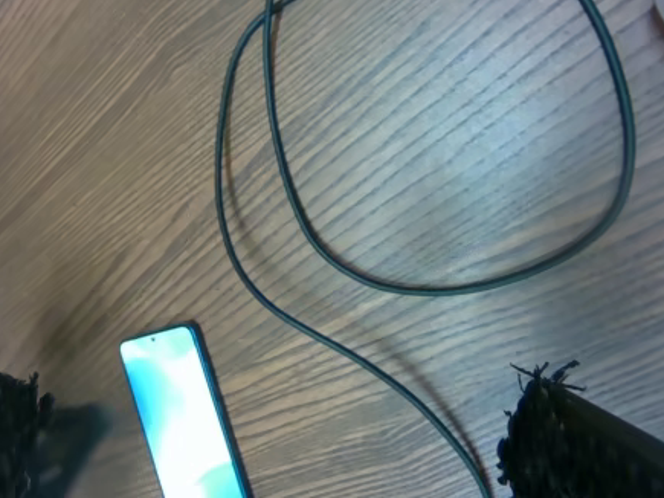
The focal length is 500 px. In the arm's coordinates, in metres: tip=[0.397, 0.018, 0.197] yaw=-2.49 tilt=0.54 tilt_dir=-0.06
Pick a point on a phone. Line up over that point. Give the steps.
Phone: at (167, 362)
Where the gripper would land: (430, 253)
Gap right in the image: about -0.181 m
Gap up in the image: about -0.092 m
Image right, in the arm's axes = (cos(yaw), sin(yaw)) = (cos(-2.49), sin(-2.49)) = (-0.795, -0.606)
Image up, in the arm's axes = (-sin(yaw), cos(yaw)) = (0.606, -0.795)
Move = gap right * image right + gap up * image up = -0.181 * (-0.795, -0.606) + (-0.092) * (0.606, -0.795) = (0.088, 0.183) m
Target = tip + move = (0.397, 0.018) + (0.088, 0.183) = (0.485, 0.201) m
Length of the move = sqrt(0.088^2 + 0.183^2) = 0.203 m
Lined up before moving (within 0.02 m)? 0.203 >= 0.02, so no
